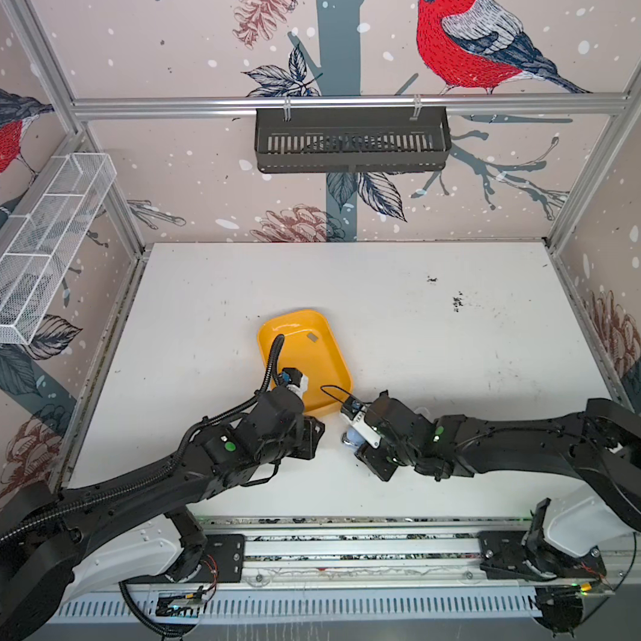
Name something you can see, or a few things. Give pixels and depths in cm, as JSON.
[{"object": "white wire mesh basket", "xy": [10, 296], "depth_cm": 72.6}, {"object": "aluminium base rail", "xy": [367, 570], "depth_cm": 73.8}, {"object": "aluminium frame corner post", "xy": [17, 2], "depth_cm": 77.7}, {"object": "aluminium top crossbar", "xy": [61, 106], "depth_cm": 92.6}, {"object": "black hanging wire basket", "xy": [350, 140], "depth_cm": 105.8}]
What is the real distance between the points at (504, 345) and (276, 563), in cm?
66.9
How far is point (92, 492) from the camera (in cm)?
47.0
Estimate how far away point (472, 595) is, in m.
0.718
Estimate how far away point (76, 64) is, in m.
0.899
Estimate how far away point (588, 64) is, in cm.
89.3
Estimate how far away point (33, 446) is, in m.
0.848
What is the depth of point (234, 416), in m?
0.653
